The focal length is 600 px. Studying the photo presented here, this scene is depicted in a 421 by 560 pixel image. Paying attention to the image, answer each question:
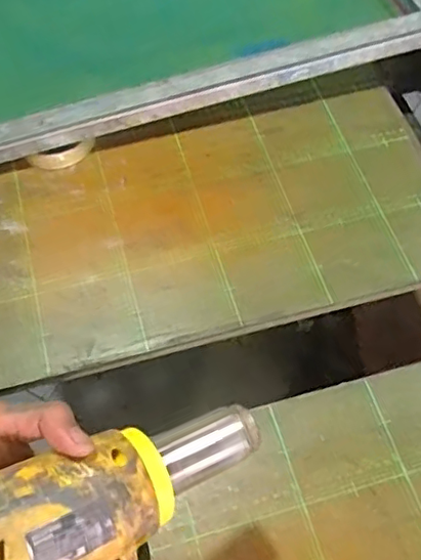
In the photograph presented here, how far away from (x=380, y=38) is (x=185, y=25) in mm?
275

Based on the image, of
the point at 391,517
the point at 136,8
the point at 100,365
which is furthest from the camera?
the point at 136,8

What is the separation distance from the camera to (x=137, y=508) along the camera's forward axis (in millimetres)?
329

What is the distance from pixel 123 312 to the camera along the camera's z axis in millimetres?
647

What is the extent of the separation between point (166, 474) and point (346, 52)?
2.008 ft

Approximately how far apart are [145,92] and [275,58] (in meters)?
0.167

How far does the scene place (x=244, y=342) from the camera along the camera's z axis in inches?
40.09

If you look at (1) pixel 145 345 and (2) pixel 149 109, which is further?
(2) pixel 149 109

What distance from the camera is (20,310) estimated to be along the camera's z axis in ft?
2.082

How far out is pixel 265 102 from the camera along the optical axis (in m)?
0.786

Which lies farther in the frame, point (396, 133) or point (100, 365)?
point (396, 133)

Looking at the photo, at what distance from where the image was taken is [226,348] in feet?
3.356

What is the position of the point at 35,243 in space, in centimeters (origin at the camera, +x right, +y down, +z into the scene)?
(-19.9, -4.2, 68.3)

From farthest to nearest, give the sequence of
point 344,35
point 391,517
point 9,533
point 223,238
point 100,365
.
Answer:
point 344,35, point 223,238, point 100,365, point 391,517, point 9,533

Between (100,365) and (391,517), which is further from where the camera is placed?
(100,365)

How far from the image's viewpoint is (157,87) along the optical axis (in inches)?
29.10

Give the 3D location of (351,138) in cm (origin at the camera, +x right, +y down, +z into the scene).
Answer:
(17.8, -17.8, 76.2)

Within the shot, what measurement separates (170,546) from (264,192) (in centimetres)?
40.3

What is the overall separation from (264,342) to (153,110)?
0.457 metres

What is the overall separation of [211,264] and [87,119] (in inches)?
9.42

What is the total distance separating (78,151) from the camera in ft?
2.445

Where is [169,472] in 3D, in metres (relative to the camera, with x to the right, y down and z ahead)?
(-0.025, 0.119, 0.369)

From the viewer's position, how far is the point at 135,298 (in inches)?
25.74
